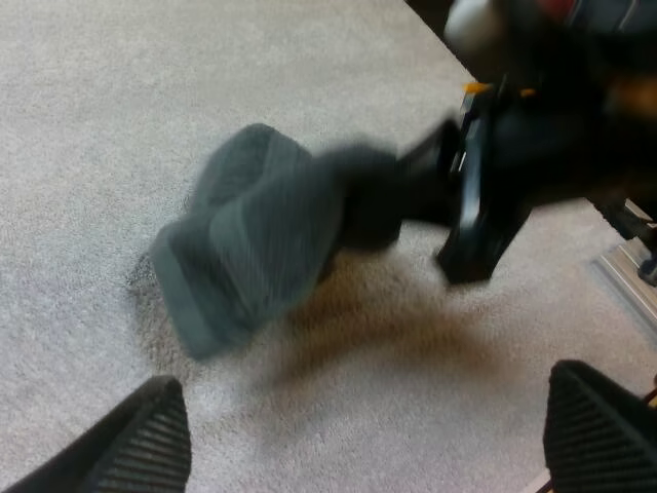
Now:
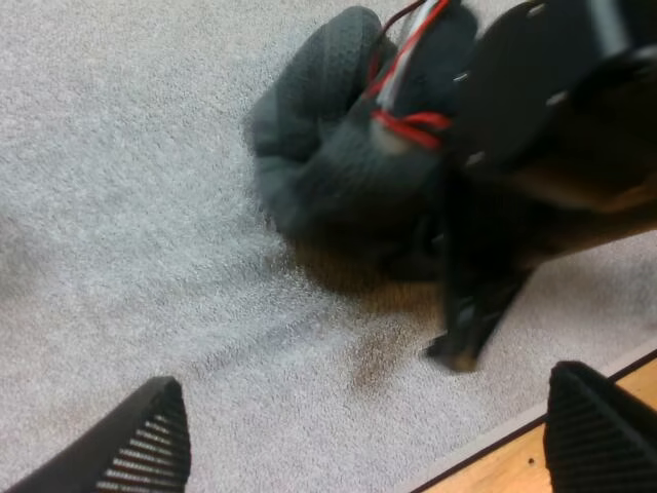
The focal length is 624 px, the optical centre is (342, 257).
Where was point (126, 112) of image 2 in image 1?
[36, 304]
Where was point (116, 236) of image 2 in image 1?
[29, 431]
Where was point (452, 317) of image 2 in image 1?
moved
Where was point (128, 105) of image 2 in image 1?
[38, 296]
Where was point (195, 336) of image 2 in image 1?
out of view
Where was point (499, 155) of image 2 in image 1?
moved
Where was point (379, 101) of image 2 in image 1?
moved
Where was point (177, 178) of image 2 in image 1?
[89, 362]
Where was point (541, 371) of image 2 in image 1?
out of view
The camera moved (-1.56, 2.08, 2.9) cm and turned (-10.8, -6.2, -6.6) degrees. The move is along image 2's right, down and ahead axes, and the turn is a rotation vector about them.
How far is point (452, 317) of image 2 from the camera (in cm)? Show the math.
Match in image 1: it moved, so can't triangulate
Estimated depth ≈ 25.9 cm
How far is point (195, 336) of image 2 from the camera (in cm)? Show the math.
Match in image 1: out of view, so can't triangulate
Estimated depth ≈ 33.5 cm
